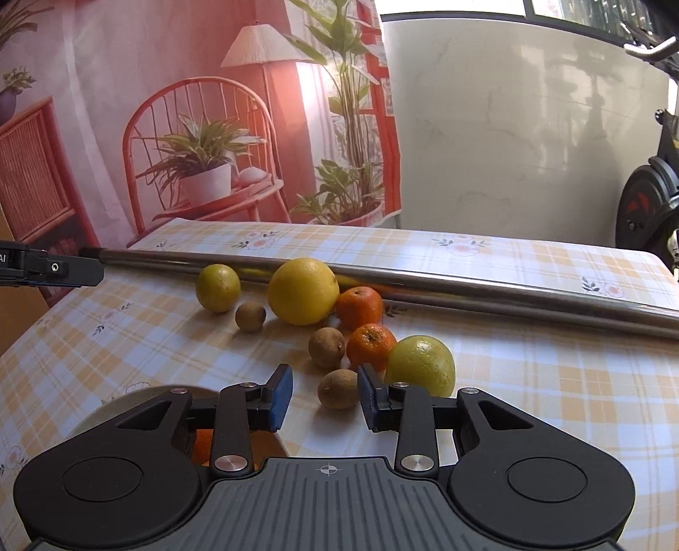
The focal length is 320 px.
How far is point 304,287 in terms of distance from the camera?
0.25m

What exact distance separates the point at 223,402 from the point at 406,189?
133.4cm

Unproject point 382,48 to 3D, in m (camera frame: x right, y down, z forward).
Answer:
(0.199, -0.870, 0.847)

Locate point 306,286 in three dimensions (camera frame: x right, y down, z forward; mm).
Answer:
(-15, -8, 249)

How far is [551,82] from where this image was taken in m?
0.76

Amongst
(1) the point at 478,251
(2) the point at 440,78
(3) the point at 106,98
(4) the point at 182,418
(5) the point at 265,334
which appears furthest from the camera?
(2) the point at 440,78

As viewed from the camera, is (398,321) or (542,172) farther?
(542,172)

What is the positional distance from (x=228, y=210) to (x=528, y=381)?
790 millimetres

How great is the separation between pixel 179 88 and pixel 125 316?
1.938ft

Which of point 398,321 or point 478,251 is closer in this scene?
point 398,321

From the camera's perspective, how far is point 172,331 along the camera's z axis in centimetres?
29.9

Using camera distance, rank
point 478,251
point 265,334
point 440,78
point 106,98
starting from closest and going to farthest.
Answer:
point 265,334, point 478,251, point 106,98, point 440,78

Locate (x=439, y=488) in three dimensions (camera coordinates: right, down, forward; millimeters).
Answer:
(22, 37, 50)

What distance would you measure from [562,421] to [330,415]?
158 mm

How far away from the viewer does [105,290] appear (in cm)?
40.5

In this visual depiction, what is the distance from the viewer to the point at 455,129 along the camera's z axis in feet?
3.44

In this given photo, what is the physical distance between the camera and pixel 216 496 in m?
0.05

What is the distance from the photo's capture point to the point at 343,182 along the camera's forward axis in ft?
3.26

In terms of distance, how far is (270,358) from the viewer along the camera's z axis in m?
0.25

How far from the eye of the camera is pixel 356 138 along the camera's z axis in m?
0.95

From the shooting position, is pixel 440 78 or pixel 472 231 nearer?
pixel 440 78

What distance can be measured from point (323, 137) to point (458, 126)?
58.5 centimetres

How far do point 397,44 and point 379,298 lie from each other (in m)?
1.22
